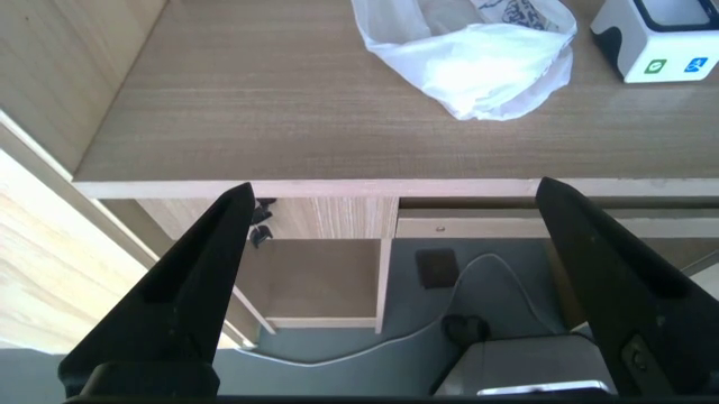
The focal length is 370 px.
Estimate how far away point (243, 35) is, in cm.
48.3
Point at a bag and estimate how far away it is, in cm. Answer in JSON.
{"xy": [478, 51], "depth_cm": 34.9}
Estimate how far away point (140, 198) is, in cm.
37.0
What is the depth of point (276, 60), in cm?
45.5
